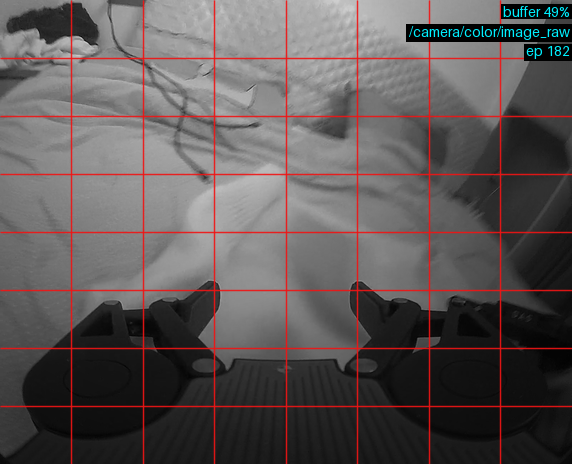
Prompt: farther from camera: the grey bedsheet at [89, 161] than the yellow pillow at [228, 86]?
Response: No

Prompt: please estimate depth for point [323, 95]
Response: The range from the camera to point [323, 95] is 91.8 cm.

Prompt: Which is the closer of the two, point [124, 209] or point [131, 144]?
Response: The nearer to the camera, of point [124, 209] and point [131, 144], is point [124, 209].

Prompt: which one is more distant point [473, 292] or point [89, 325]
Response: Between point [89, 325] and point [473, 292], the one that lies farther from the camera is point [473, 292].

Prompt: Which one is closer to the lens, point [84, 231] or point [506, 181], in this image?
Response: In the comparison between point [84, 231] and point [506, 181], the closer to the camera is point [84, 231].

